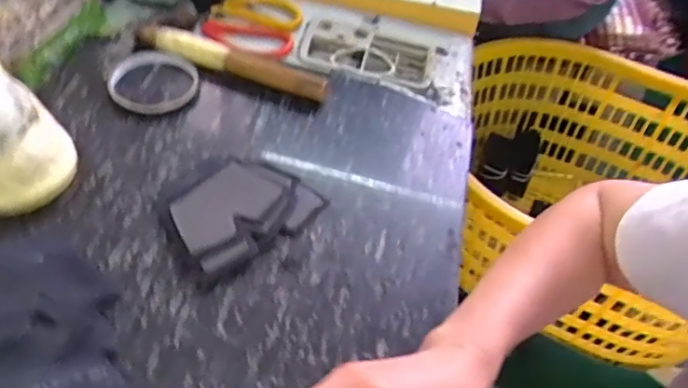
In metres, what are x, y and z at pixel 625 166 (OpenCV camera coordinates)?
(0.565, -0.055, 1.157)

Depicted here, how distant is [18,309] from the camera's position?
35.6cm

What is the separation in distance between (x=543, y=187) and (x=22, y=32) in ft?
3.36

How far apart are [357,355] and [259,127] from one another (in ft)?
0.75

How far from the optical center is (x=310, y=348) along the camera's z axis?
402 mm

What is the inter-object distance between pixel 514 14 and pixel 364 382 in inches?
35.76

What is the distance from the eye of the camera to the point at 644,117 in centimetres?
108.3

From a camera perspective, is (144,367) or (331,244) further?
(331,244)

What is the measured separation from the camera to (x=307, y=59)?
0.63m

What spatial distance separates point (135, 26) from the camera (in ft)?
1.88

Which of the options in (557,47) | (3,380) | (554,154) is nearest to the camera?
(3,380)

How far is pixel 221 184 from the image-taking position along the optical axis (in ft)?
1.52

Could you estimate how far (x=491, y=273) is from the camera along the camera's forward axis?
41.3cm

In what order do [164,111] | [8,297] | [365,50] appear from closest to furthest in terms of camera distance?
[8,297] → [164,111] → [365,50]

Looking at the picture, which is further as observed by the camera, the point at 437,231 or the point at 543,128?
the point at 543,128

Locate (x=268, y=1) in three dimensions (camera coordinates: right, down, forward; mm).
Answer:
(-89, -225, 673)

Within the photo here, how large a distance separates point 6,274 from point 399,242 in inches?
11.07

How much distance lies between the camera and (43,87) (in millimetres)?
547

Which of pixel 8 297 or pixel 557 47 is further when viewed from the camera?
pixel 557 47

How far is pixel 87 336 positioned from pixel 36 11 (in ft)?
1.16

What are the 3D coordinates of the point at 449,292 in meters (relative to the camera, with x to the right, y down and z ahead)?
(0.081, 0.076, 0.442)

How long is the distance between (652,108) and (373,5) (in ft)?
2.15

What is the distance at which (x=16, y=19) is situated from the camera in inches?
21.74
